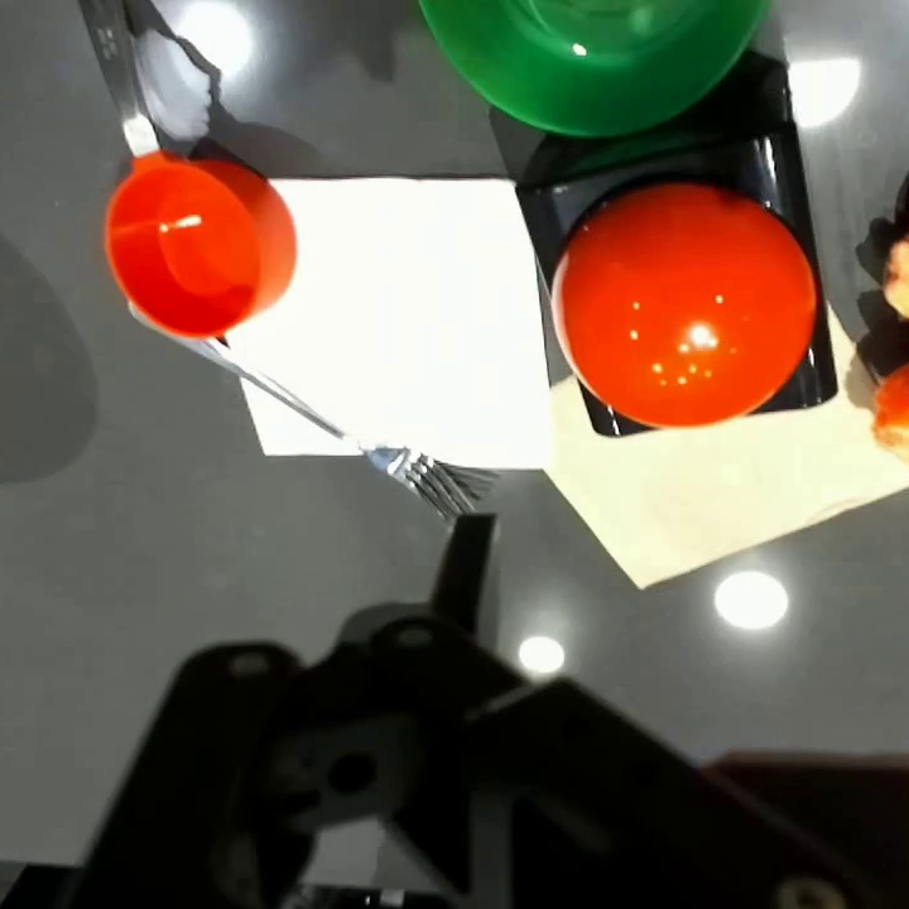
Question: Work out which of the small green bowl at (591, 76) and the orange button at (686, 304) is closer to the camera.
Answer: The orange button.

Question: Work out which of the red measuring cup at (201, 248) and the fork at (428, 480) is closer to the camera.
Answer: The red measuring cup.

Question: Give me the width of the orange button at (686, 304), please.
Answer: Something like 8.9 cm.

